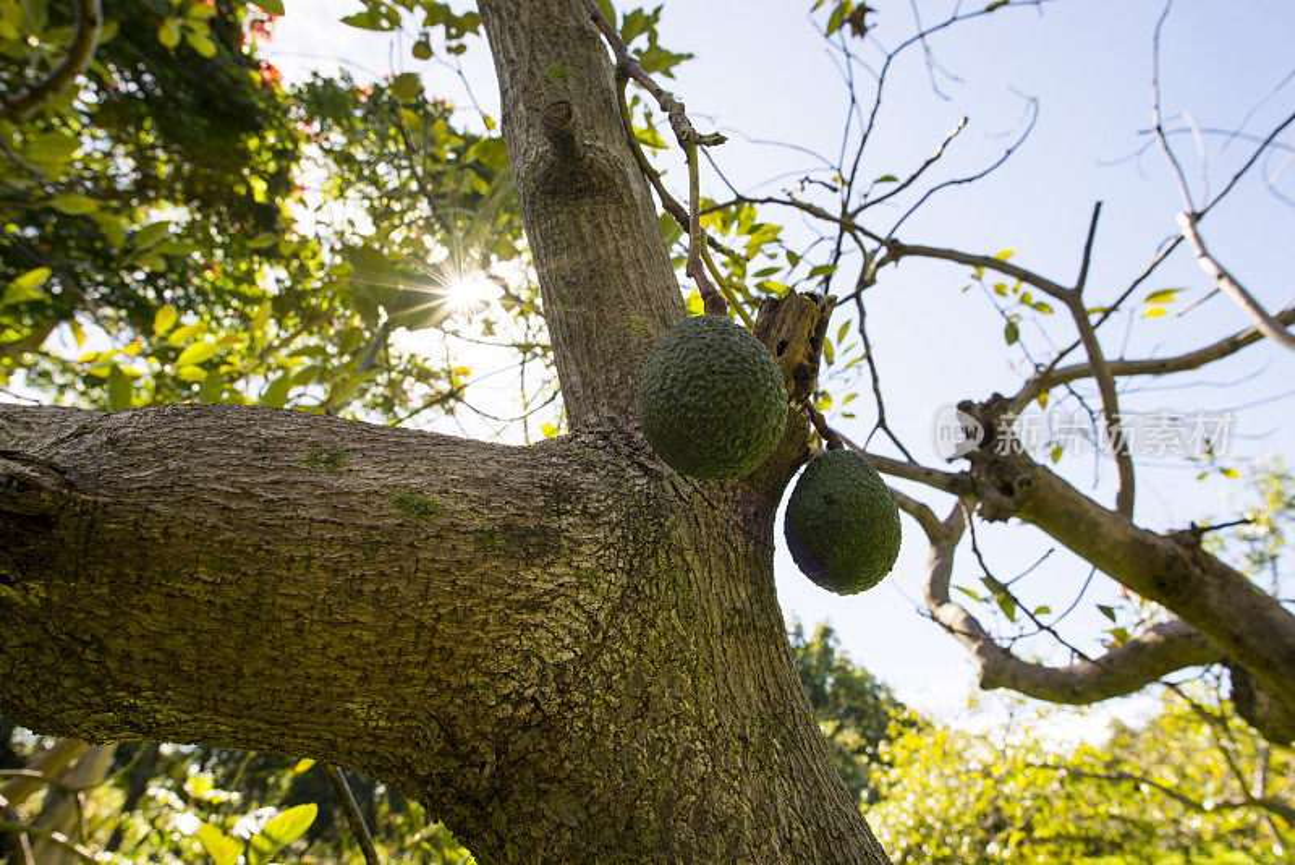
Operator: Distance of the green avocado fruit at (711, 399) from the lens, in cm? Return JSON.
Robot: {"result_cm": 47.0}
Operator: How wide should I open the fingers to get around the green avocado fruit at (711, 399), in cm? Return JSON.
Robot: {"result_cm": 9.2}
